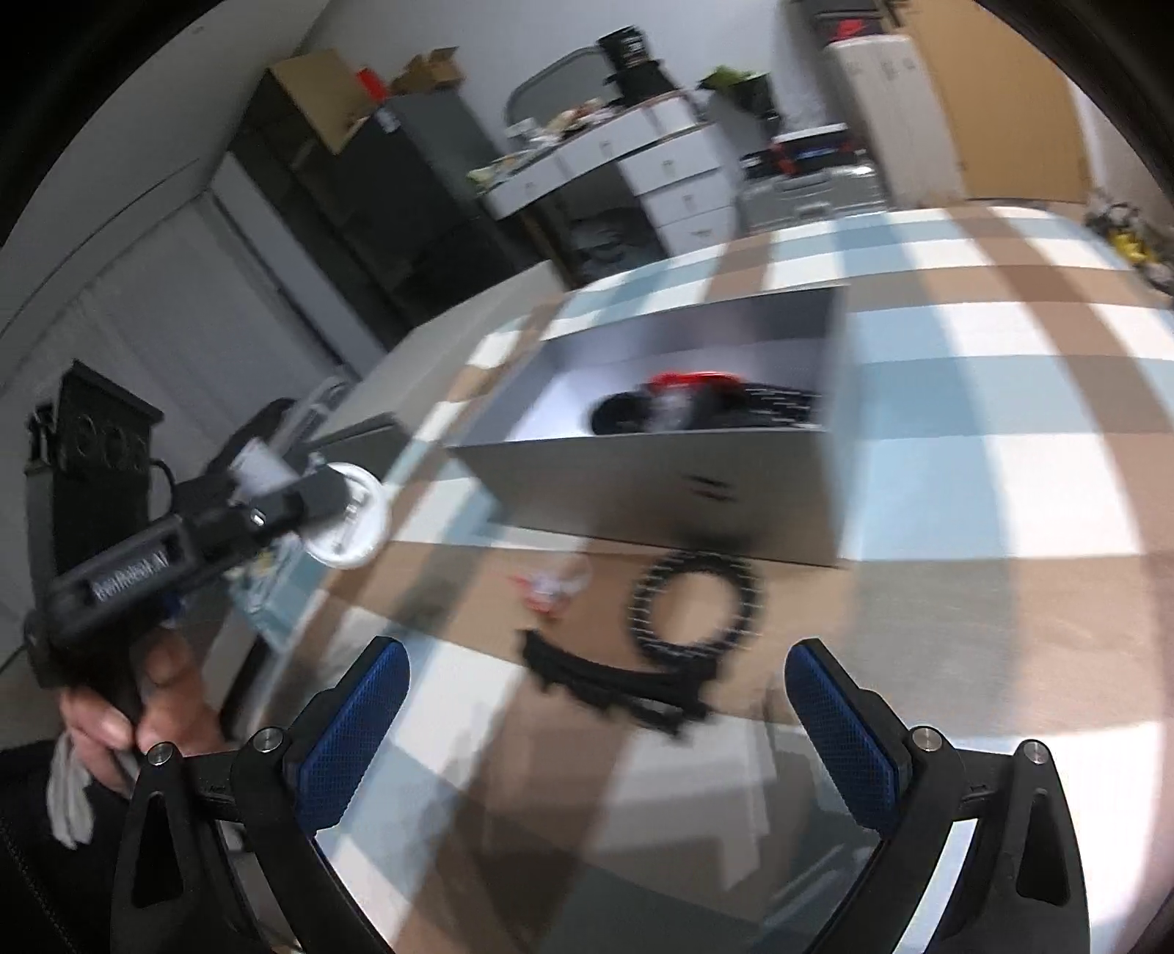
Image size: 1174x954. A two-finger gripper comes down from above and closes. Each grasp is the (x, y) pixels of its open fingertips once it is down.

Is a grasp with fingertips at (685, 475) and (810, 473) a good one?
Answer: No

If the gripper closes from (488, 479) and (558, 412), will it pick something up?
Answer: No

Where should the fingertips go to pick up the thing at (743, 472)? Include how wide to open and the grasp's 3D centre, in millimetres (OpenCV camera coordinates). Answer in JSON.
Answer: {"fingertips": [[792, 409], [911, 407]], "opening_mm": 47, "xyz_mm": [92, -38, 146]}

